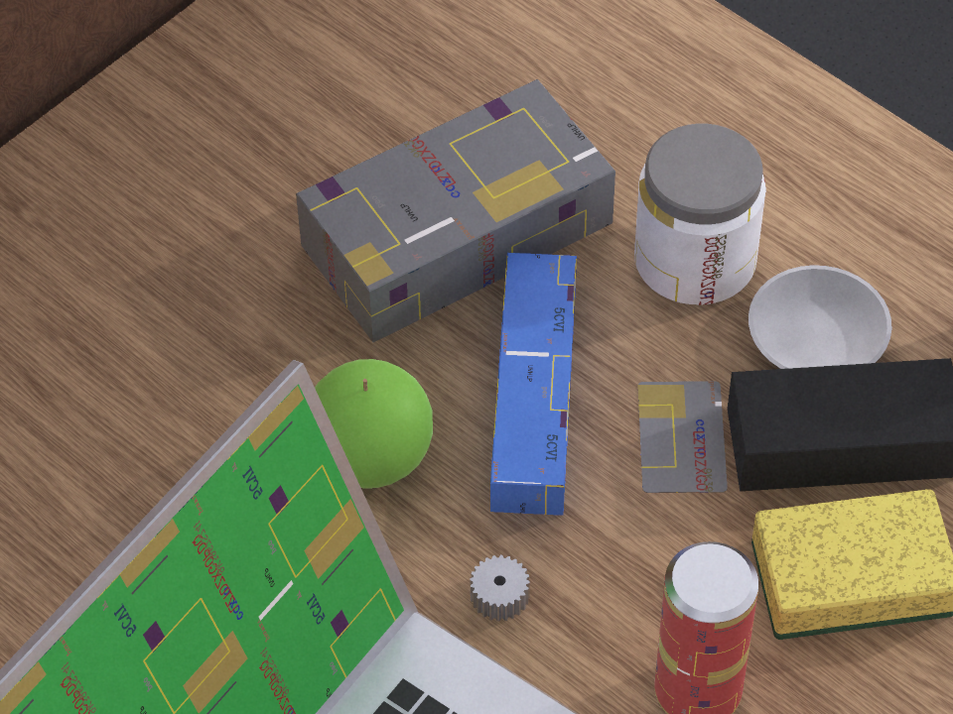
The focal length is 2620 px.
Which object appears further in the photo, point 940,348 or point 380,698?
point 940,348

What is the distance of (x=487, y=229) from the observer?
1.722 m

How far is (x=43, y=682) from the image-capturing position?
54.17 inches

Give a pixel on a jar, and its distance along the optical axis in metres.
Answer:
(699,214), 1.676 metres

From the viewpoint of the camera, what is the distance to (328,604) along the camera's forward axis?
154.0 centimetres

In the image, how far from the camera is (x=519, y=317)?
67.25 inches

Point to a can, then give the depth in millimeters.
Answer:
(705, 630), 1473 millimeters

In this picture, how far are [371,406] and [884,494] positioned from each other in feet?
1.093

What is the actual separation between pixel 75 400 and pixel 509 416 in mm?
288

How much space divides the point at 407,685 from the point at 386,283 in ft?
0.902

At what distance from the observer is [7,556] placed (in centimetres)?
164.6

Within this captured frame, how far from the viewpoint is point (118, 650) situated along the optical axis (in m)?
1.413

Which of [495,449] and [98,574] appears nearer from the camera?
[98,574]

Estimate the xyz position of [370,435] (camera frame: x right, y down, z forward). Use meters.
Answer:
(-0.065, 0.049, 1.617)

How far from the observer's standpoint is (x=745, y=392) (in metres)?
1.662

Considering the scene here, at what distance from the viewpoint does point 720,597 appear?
1470 mm

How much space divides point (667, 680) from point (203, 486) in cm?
30.9

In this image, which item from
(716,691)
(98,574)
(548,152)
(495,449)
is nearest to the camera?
(98,574)

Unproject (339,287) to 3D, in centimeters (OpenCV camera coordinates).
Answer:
(-9.2, -4.7, 175.2)
